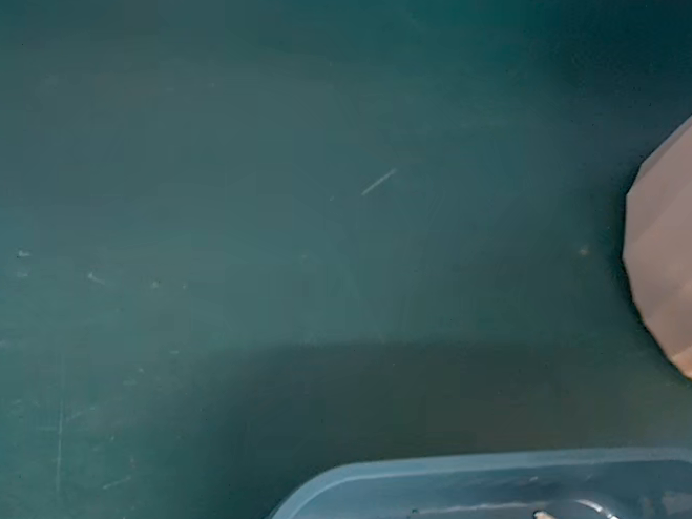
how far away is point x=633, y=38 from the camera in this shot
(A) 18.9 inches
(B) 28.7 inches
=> A
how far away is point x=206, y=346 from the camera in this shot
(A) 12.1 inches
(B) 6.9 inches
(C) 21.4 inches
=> A
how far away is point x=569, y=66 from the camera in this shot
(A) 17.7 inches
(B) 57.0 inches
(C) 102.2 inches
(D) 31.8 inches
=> A
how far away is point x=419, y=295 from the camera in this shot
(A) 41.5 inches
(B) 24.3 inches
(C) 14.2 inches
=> C
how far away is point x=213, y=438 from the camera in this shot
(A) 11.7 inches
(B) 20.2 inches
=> A
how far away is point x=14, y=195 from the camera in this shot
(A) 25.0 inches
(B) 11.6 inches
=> B
